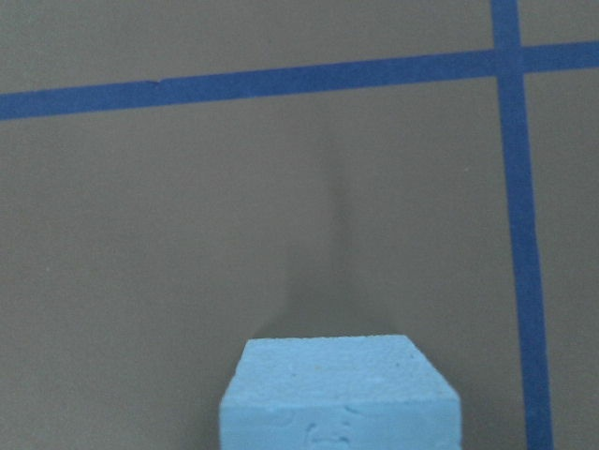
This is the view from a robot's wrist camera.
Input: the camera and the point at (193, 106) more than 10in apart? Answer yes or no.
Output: no
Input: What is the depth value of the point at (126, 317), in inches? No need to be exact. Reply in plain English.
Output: Maybe 7in.
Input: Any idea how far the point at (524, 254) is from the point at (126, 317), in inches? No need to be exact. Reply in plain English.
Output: Looks like 6in.
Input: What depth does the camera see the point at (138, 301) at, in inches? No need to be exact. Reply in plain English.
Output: About 7in from the camera.
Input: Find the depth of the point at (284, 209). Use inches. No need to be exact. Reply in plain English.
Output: About 6in from the camera.
